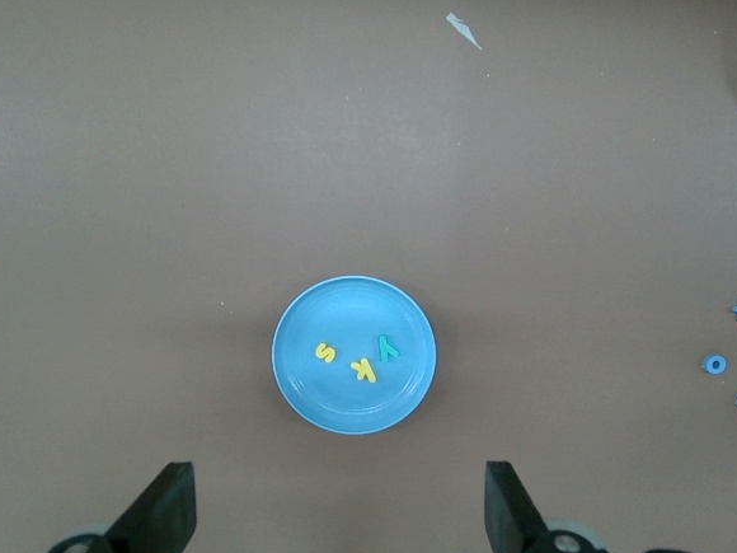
<question>Is the gripper going to be short of the round mid-blue plate at pixel (352, 343) even after moving 8.7 in in the direction it points?</question>
<answer>Yes</answer>
